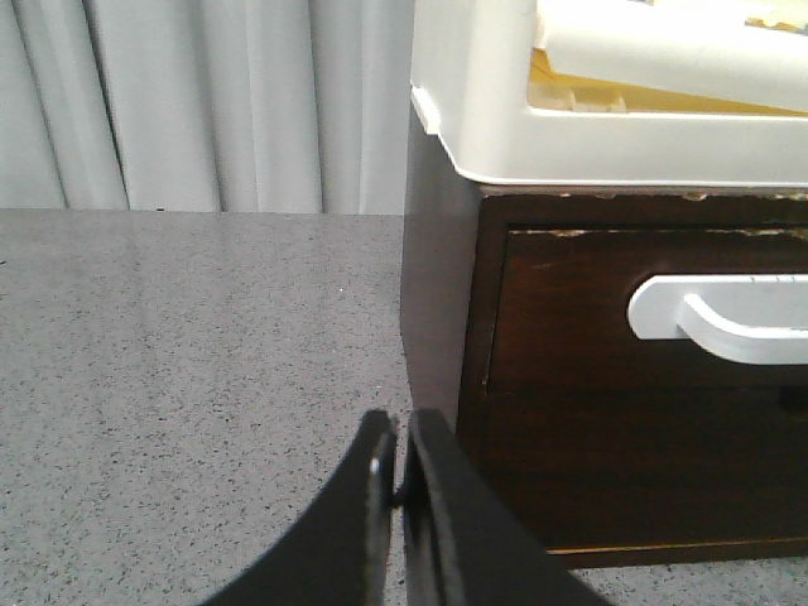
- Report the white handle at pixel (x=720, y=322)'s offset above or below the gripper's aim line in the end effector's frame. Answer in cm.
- 2.9 cm down
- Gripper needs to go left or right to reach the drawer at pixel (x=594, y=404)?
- right
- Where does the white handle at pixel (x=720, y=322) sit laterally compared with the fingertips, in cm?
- 12.4 cm right
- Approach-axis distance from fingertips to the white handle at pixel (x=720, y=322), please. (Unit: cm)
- 12.2 cm
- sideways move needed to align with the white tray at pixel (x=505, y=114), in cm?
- 3.9 cm right
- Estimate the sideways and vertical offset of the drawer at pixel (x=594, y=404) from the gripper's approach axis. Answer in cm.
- 8.8 cm right, then 8.2 cm down
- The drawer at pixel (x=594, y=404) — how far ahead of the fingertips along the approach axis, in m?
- 0.147 m
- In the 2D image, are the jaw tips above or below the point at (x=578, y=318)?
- below
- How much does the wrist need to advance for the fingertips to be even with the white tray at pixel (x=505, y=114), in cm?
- 13.7 cm
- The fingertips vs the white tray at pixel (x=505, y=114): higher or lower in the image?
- lower
